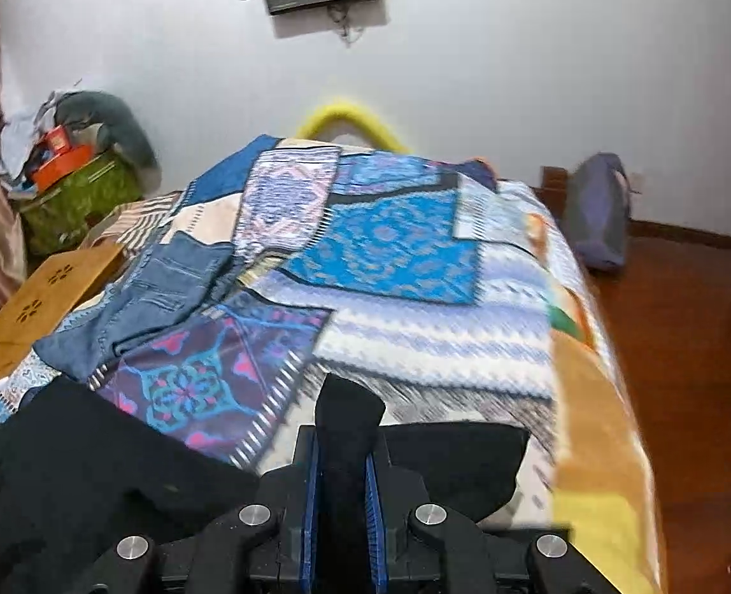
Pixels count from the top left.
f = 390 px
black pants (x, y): (347, 431)
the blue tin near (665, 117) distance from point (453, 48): Not in the image.
